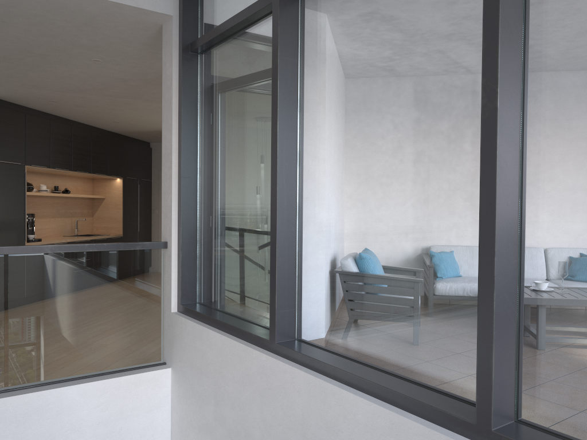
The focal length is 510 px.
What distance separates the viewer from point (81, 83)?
5.57m

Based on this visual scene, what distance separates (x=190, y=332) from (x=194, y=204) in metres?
0.90

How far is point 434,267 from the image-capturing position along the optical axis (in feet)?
6.32

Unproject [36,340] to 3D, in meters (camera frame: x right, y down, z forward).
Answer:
(-1.63, 0.76, 3.22)

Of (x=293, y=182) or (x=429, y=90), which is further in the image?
(x=293, y=182)

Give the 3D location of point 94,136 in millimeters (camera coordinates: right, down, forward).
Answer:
(-3311, -1390, 8474)

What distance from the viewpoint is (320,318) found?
249 centimetres

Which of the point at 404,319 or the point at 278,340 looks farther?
the point at 278,340

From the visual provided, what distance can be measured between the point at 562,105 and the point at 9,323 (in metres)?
3.17

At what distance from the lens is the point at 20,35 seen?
4023 mm

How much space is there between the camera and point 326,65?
245 centimetres

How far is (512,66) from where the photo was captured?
1604 mm

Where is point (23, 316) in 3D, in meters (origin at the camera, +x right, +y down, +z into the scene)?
(-1.68, 0.60, 3.18)

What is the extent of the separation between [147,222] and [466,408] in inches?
370

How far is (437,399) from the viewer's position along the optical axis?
185 cm

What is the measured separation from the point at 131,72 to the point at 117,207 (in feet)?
15.7

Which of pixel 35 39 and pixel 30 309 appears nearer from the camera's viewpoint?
pixel 30 309

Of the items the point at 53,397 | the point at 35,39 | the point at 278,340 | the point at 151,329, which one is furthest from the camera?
the point at 35,39

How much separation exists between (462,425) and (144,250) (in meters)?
2.56

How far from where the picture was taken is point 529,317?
1.62 metres

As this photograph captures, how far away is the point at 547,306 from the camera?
61.8 inches

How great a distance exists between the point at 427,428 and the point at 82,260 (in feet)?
8.24

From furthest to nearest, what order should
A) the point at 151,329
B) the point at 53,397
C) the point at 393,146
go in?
1. the point at 151,329
2. the point at 53,397
3. the point at 393,146
